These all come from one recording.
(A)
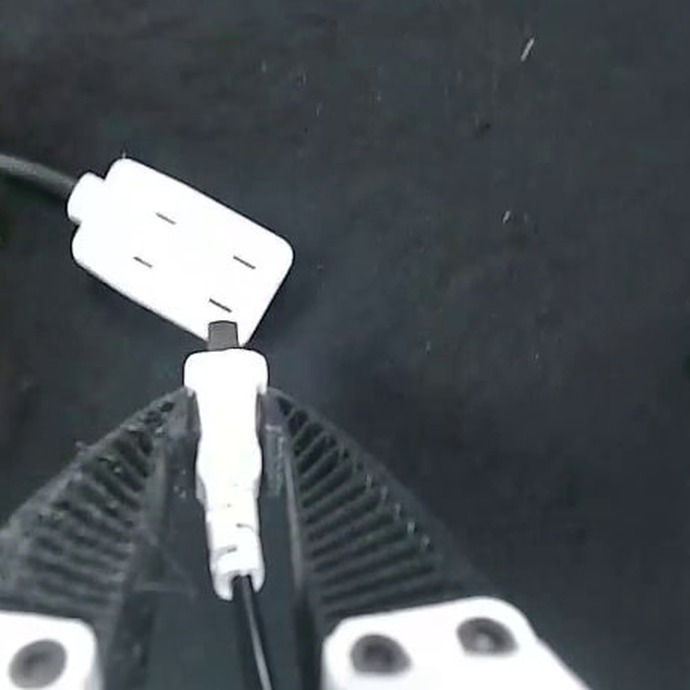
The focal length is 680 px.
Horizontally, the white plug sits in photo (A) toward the left.
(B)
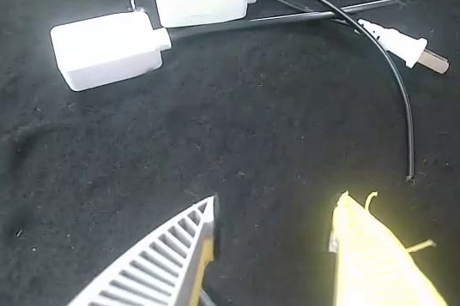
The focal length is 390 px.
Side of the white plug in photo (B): left.
